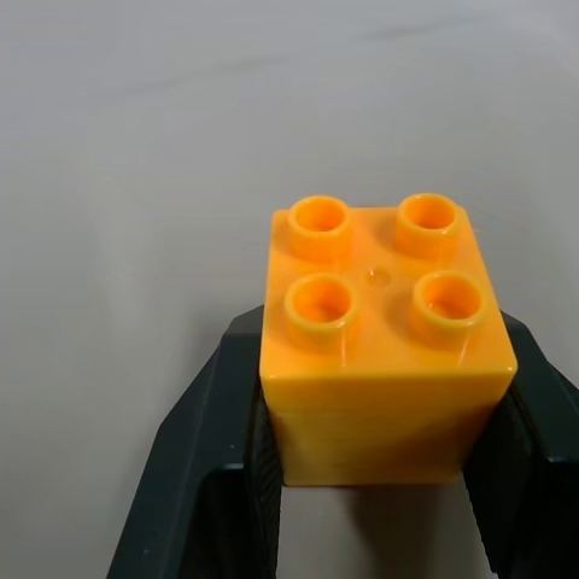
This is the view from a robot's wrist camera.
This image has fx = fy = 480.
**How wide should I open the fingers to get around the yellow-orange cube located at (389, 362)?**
0.033 m.

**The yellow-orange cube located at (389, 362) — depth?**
0.062 m.

